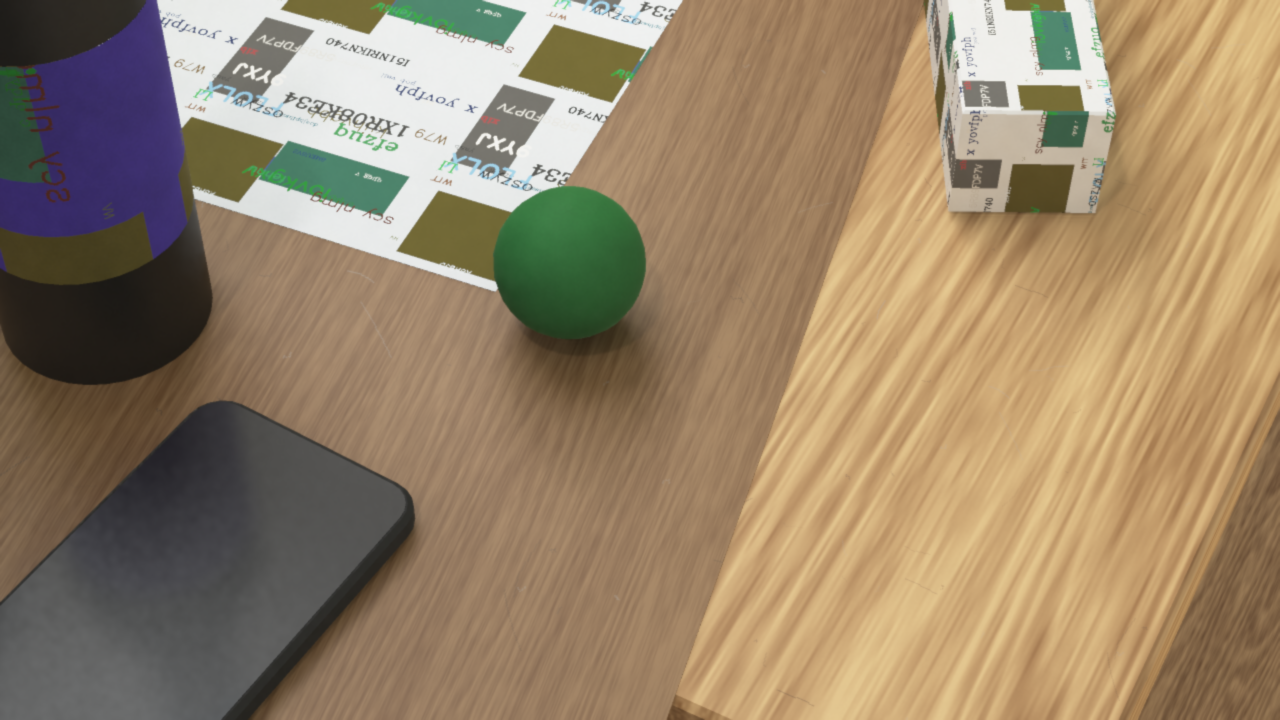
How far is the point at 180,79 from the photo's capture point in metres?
0.719

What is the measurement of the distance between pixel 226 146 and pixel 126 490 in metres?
0.143

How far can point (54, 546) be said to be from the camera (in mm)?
594

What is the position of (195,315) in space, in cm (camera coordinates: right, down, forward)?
(-12.5, -1.3, 63.9)

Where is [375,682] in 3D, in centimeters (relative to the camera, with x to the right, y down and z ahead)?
(-6.6, 8.0, 56.6)

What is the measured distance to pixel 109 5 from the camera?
549 mm

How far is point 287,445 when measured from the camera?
0.607 meters

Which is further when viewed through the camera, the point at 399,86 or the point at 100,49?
the point at 399,86

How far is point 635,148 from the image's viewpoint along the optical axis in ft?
2.294

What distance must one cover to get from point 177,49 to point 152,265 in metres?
0.141

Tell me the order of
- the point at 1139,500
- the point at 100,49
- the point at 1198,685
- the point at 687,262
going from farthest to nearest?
the point at 1198,685
the point at 687,262
the point at 1139,500
the point at 100,49

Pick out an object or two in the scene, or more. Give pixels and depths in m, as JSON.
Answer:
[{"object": "ball", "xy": [569, 262], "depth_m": 0.614}]

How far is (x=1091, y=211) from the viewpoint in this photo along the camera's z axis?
67.9 centimetres

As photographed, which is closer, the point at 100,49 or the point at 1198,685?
the point at 100,49

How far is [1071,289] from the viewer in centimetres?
66.0

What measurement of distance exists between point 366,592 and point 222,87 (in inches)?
8.13

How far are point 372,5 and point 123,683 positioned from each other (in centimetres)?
27.5

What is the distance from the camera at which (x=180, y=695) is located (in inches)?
21.76
